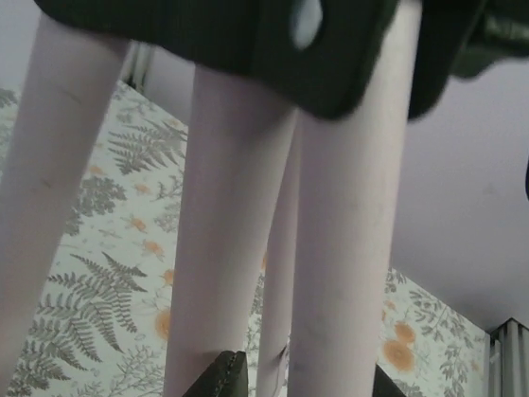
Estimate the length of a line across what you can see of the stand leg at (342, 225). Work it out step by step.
True size ≈ 1.3 cm
Endpoints: (298, 220), (391, 232)
Size in pixels = √((391 − 298)² + (232 − 220)²) = 94 px
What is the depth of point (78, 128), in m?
0.074
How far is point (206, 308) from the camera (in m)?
0.086
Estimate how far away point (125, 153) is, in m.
0.525
